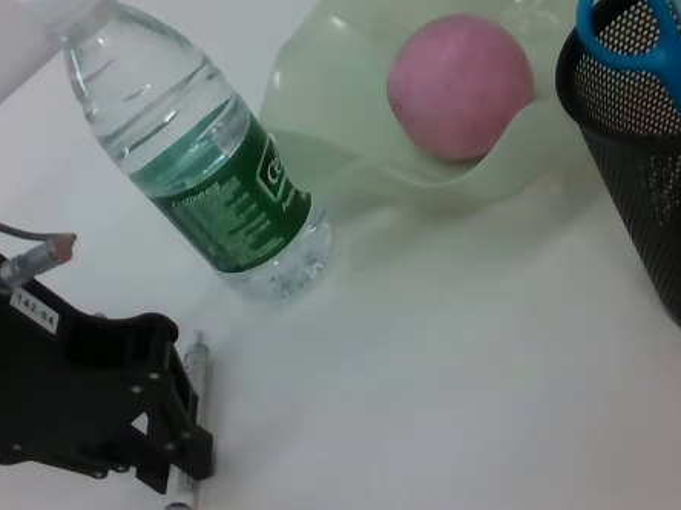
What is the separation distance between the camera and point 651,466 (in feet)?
0.98

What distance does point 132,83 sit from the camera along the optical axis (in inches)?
14.31

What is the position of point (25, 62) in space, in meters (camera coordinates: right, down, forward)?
(-0.278, -0.170, 0.814)

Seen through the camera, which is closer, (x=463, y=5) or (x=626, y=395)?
(x=626, y=395)

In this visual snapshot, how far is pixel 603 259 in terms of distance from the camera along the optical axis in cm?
36.1

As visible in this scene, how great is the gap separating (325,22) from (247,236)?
14.7 centimetres

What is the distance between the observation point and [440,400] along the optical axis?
356mm

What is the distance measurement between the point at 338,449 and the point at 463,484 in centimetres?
5.8

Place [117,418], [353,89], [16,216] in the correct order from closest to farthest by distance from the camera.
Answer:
[117,418], [353,89], [16,216]

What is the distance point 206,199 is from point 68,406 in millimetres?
102

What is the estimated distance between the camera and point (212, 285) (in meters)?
0.48

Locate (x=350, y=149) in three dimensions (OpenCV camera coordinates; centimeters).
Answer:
(0.5, -5.1, 44.4)

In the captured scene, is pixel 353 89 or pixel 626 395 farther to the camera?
pixel 353 89

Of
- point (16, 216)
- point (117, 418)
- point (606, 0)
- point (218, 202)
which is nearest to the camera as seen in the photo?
point (606, 0)

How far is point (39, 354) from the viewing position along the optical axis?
324mm

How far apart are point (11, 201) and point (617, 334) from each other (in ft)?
1.55

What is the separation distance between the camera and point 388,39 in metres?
0.49

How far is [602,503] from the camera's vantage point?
29.9cm

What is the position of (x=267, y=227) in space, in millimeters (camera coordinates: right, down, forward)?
(-32, -12, 406)

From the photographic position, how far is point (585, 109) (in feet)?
0.89

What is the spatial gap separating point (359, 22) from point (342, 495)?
256mm

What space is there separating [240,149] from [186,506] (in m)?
0.15

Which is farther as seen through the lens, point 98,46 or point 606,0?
point 98,46
